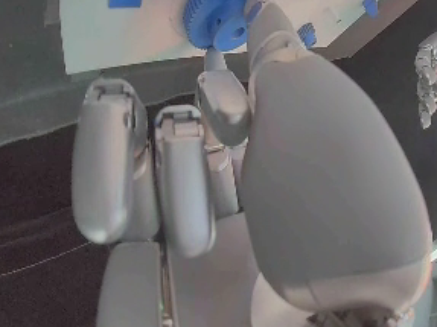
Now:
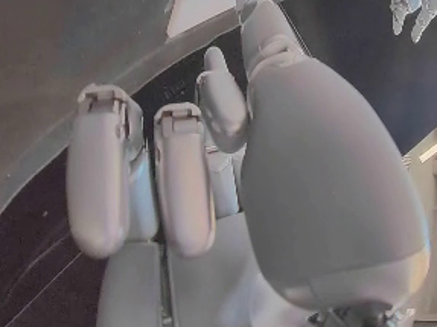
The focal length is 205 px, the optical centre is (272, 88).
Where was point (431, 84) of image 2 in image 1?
out of view
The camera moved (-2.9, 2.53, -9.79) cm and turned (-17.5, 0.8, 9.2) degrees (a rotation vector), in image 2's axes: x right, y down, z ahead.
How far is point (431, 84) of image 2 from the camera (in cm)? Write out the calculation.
Match in image 1: out of view, so can't triangulate
Depth by eye ≈ 111.1 cm
